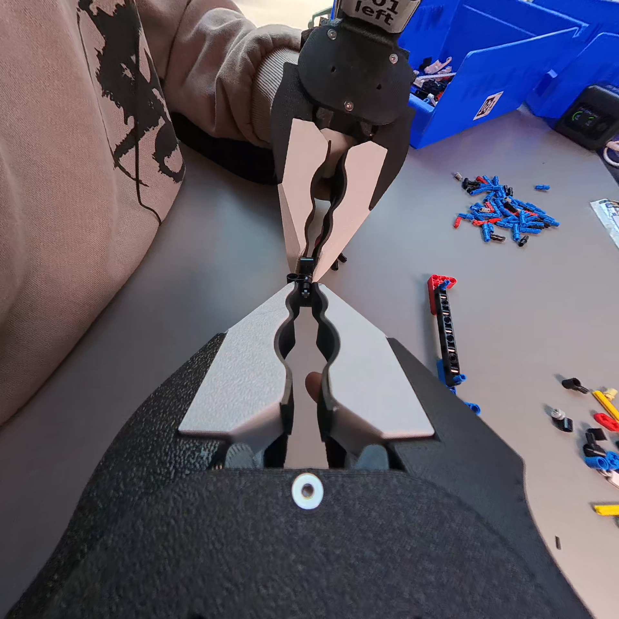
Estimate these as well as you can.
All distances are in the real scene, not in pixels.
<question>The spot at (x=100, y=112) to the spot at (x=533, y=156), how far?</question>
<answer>roughly 51.4 centimeters</answer>
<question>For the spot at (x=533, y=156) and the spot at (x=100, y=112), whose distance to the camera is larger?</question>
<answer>I'd go with the spot at (x=533, y=156).</answer>
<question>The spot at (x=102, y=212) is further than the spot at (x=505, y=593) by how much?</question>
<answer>Roughly 15.1 centimeters farther from the camera.</answer>
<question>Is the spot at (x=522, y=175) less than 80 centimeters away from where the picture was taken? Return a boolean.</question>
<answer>True</answer>
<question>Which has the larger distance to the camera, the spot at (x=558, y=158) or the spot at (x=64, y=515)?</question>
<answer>Looks like the spot at (x=558, y=158).</answer>
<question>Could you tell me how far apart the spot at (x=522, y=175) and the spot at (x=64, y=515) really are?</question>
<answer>Approximately 55.0 centimeters.</answer>
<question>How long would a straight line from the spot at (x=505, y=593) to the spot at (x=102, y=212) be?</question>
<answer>It comes to 26.1 centimeters.</answer>
